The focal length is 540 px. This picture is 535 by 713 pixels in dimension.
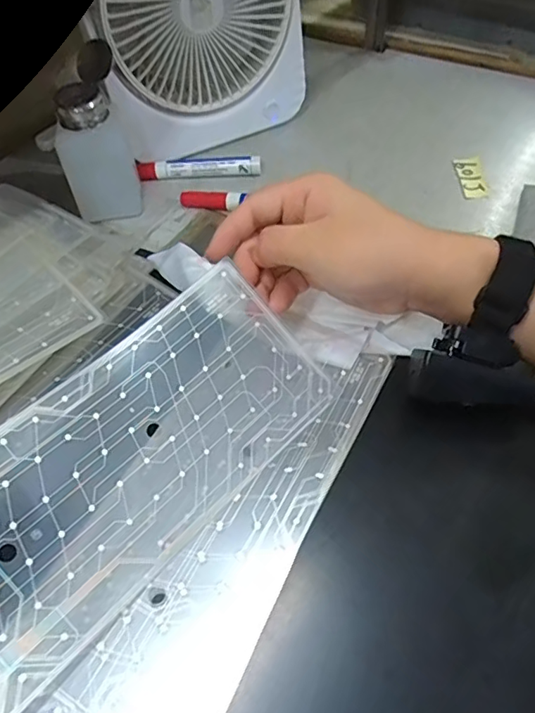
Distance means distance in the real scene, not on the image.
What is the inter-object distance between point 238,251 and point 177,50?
0.24 metres

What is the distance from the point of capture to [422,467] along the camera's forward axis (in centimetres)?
30.9

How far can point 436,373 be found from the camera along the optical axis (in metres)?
0.31

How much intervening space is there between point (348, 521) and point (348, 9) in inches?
27.52

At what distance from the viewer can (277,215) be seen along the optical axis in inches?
13.04

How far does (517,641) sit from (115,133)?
0.44 meters

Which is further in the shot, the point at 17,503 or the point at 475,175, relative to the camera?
the point at 475,175

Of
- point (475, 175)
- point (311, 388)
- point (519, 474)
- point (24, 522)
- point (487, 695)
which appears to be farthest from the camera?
point (475, 175)

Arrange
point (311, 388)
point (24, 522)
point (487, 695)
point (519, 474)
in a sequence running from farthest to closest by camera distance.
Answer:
point (311, 388), point (519, 474), point (24, 522), point (487, 695)

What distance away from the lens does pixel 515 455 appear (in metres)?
0.31

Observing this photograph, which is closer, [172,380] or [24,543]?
[24,543]

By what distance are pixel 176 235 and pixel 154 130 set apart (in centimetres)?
11.8

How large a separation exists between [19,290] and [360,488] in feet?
0.81

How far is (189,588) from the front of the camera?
0.924 feet

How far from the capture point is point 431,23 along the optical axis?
2.242 feet

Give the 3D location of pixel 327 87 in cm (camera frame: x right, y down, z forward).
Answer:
(6.7, -29.8, 60.1)

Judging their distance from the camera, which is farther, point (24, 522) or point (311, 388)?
point (311, 388)

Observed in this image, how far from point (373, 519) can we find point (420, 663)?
0.07 m

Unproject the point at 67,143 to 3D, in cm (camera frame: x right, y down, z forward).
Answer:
(-15.9, -17.0, 43.3)

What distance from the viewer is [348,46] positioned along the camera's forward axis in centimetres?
67.0

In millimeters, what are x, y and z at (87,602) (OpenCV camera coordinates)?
(-93, 128, 282)

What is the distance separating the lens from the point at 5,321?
1.106 feet

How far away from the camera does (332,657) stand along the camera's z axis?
10.27 inches
